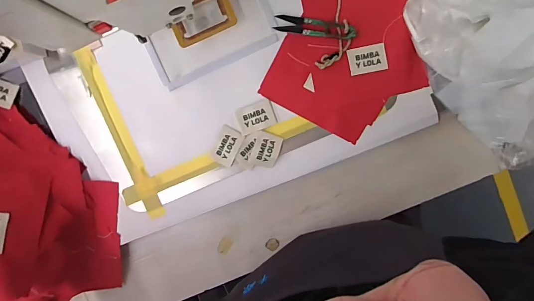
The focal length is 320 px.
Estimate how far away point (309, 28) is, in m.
0.42
